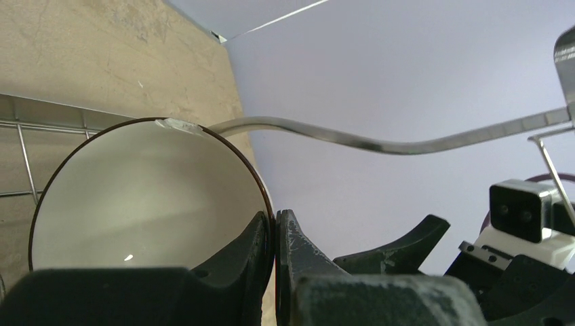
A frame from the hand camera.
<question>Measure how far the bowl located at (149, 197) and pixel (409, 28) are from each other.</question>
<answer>Approximately 56.5 cm.</answer>
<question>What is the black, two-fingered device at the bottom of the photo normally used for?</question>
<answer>gripping and holding things</answer>
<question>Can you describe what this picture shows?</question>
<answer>A close-up view past black gripper fingers shows a round, pale item with a dark rim, a curved metal strip, and metal wires over a brownish surface, with a plain pale area to the right.</answer>
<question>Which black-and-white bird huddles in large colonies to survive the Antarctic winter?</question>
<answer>the emperor penguin</answer>
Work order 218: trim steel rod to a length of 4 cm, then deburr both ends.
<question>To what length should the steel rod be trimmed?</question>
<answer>4 cm</answer>
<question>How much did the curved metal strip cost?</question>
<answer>The photo can't tell us what it cost.</answer>
